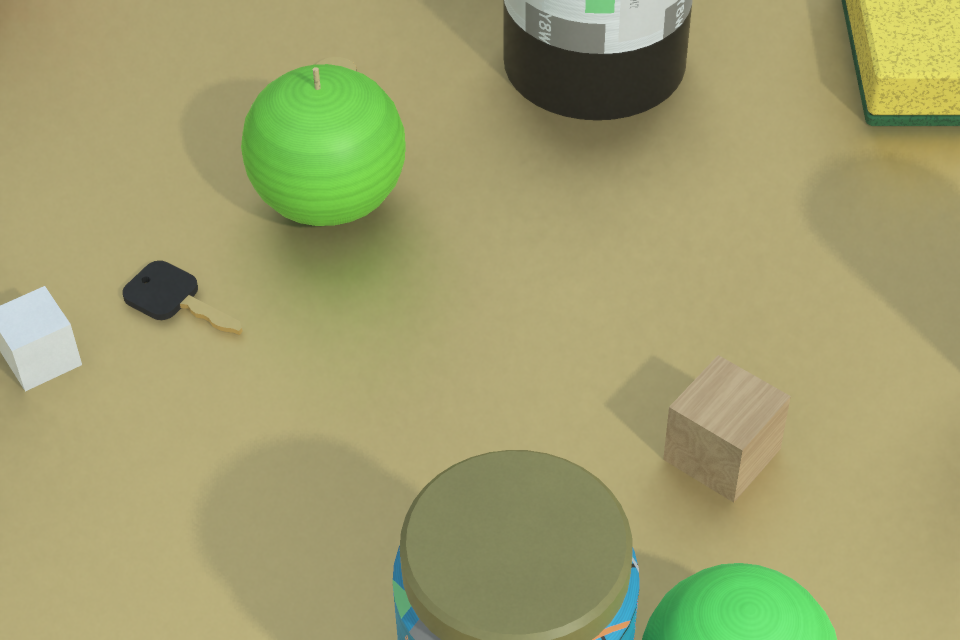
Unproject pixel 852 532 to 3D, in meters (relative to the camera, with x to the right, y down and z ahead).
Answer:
(0.140, 0.080, 0.656)

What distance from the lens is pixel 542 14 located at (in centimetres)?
77.5

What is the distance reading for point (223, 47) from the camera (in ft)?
2.785

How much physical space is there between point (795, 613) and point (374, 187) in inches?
10.78

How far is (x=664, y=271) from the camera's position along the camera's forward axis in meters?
0.746

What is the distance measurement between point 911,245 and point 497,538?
0.309m

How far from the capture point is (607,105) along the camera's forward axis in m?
0.804

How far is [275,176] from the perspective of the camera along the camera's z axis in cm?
72.8

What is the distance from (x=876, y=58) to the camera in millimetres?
790

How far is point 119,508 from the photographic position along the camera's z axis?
2.189ft

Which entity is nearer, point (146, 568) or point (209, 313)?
point (146, 568)

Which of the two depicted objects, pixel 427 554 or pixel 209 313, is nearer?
pixel 427 554

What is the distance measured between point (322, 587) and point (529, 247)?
0.191 meters

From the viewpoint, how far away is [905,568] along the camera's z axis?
64.5 cm

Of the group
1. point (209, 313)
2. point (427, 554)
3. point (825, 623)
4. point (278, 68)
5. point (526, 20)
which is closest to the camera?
point (427, 554)

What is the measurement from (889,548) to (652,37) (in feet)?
0.856

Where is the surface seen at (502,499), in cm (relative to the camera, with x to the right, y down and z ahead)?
(0.7, 5.5, 53.5)
